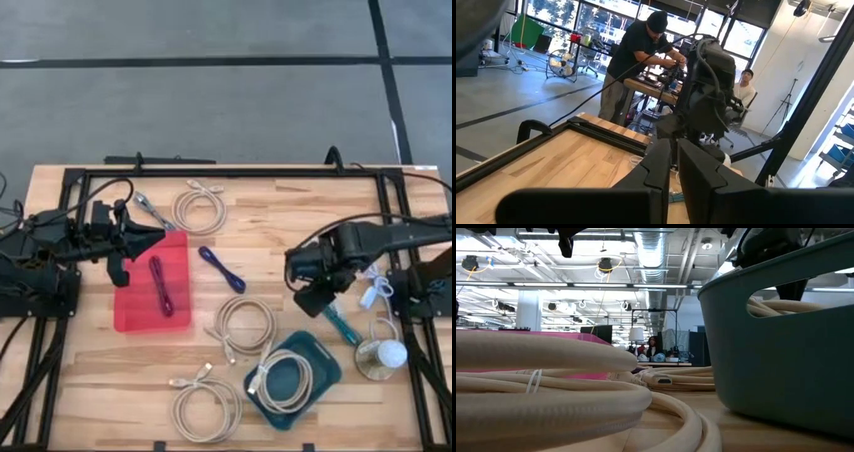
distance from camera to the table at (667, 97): 192 cm
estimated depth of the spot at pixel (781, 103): 445 cm
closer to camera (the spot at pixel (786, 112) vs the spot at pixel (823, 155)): the spot at pixel (823, 155)
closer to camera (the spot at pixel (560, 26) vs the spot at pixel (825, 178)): the spot at pixel (825, 178)
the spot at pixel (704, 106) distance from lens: 35 cm
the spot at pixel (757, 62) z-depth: 431 cm
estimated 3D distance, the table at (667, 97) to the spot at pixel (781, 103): 367 cm
